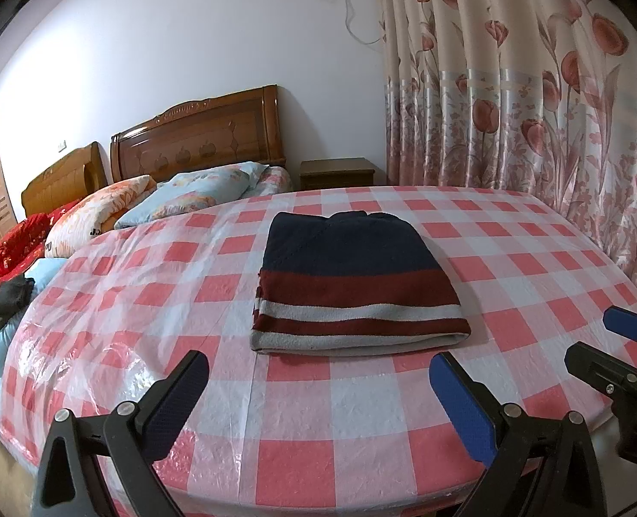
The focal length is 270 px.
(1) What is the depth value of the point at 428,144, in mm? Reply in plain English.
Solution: In camera coordinates, the point at 428,144 has a depth of 1051 millimetres.
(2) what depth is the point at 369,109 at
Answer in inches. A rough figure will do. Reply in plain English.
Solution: In this image, the depth of the point at 369,109 is roughly 64 inches.
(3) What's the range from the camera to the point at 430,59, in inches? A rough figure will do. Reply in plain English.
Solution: The depth of the point at 430,59 is 32 inches.
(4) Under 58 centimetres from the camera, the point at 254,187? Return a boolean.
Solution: false
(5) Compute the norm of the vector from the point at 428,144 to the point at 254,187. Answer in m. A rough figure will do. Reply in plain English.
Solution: The estimated distance from the point at 254,187 to the point at 428,144 is 0.91 metres.
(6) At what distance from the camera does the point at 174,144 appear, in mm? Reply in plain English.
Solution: The z-distance from the camera to the point at 174,144 is 1632 millimetres.
